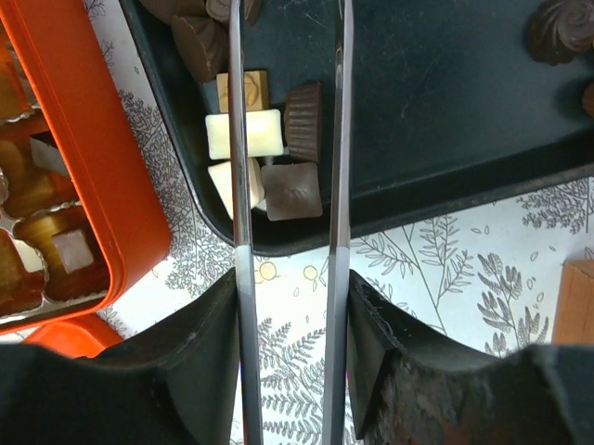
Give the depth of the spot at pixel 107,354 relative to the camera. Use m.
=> 0.072
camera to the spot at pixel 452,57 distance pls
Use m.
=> 0.190
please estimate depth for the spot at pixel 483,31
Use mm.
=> 186
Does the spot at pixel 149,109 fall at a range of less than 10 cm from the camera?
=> no
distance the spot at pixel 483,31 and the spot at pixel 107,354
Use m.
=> 0.201
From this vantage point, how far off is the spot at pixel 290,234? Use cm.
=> 20.0
